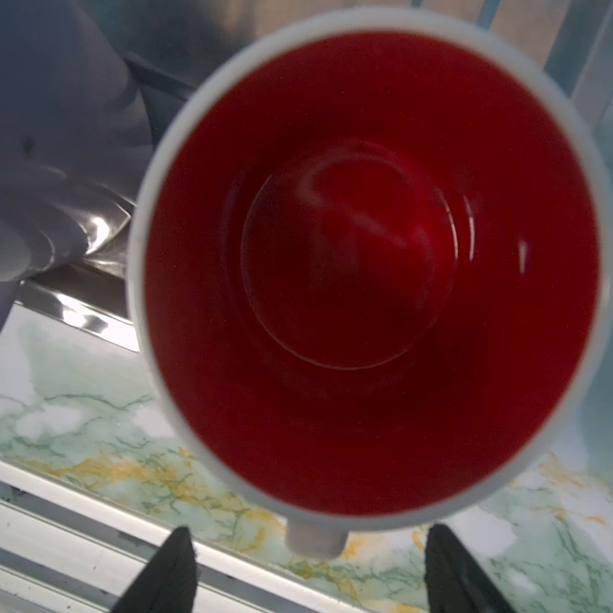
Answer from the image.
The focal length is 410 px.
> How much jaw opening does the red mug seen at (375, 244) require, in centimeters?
8.3 centimeters.
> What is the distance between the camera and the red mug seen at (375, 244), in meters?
0.142 meters.
